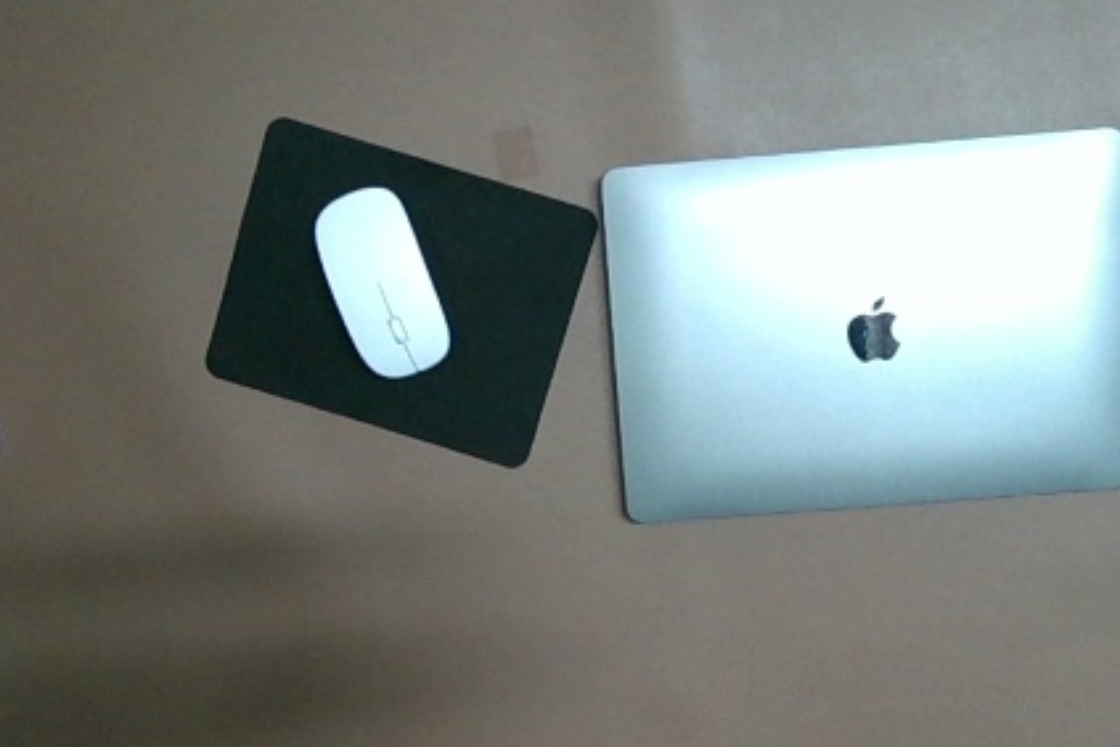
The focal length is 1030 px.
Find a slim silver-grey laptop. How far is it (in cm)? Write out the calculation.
Position in the image: (869, 327)
Opposite edges: (861, 149), (888, 503)
Apparent size = sqrt((888 - 861)**2 + (503 - 149)**2) = 355 px
True size ~ 20.9 cm
Distance = focal length * true size / apparent size = 1030 * 20.9 / 355 = 60.6 cm
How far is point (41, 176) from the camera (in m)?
0.620
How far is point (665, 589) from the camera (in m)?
0.633
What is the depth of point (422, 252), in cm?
61.5
